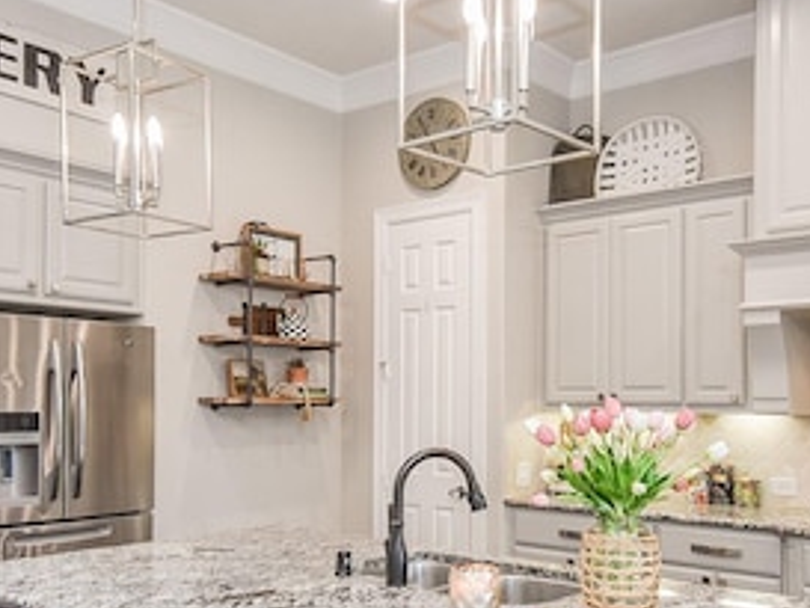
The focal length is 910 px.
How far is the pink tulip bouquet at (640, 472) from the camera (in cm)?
174.4
